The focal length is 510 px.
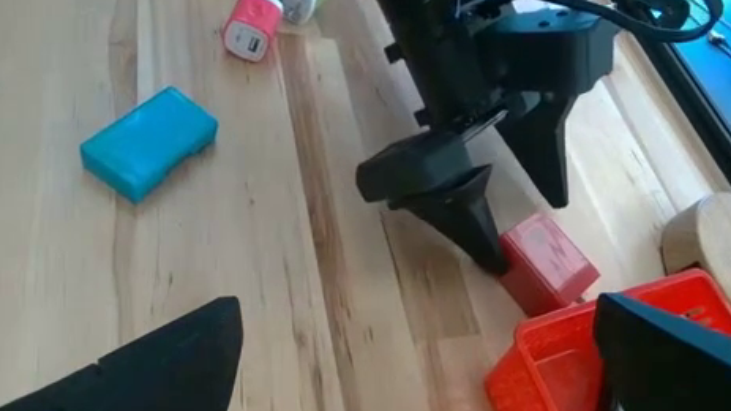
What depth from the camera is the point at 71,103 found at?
0.909ft

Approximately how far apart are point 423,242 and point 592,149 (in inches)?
7.83

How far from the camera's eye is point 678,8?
0.565 m

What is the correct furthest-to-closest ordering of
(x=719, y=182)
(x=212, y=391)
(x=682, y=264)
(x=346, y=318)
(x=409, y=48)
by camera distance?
(x=719, y=182)
(x=682, y=264)
(x=409, y=48)
(x=346, y=318)
(x=212, y=391)

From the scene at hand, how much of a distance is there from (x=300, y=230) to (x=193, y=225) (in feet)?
0.182

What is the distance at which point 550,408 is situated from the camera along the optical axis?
0.205m

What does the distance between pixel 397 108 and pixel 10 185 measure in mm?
230

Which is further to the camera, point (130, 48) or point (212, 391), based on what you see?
point (130, 48)

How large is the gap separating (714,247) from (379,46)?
0.912 ft

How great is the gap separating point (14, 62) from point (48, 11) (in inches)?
1.75

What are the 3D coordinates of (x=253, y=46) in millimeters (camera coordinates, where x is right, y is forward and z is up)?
(-70, 327, 99)

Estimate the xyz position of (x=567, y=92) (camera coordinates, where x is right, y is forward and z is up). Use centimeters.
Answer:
(10.1, 25.5, 5.6)

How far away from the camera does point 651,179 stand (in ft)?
1.373

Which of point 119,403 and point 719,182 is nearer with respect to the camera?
point 119,403

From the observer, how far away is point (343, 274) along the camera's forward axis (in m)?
0.274

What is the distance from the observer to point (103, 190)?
256 mm

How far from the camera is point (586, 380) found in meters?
0.282

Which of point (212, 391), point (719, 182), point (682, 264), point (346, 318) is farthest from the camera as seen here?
point (719, 182)

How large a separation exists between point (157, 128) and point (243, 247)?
0.248ft

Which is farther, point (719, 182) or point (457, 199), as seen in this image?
point (719, 182)

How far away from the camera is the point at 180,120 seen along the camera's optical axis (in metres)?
0.276

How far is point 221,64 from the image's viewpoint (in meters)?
0.329

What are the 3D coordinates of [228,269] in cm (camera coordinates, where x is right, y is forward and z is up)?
(-6.8, 25.4, -3.2)
